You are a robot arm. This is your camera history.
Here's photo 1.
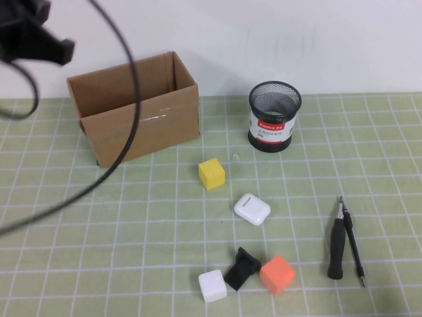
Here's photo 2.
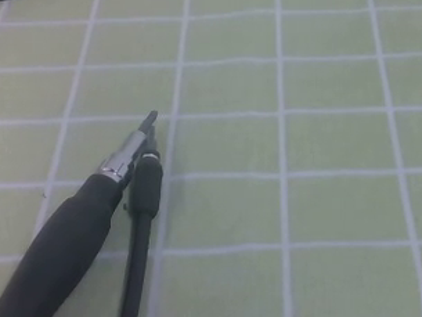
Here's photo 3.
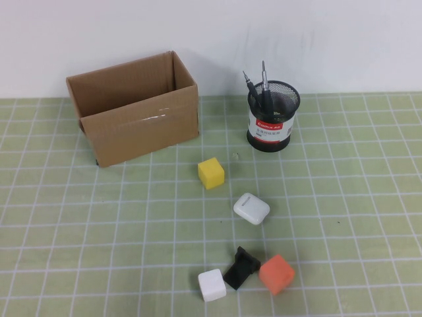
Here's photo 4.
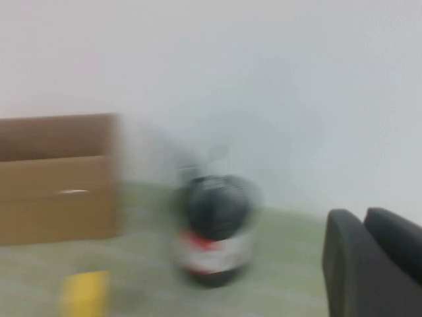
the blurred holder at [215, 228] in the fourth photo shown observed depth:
47.3 cm
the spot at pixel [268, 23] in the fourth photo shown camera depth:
52.3 cm
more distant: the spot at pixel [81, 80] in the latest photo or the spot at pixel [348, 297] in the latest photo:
the spot at pixel [81, 80] in the latest photo
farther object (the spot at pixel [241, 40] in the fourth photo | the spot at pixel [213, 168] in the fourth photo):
the spot at pixel [213, 168] in the fourth photo
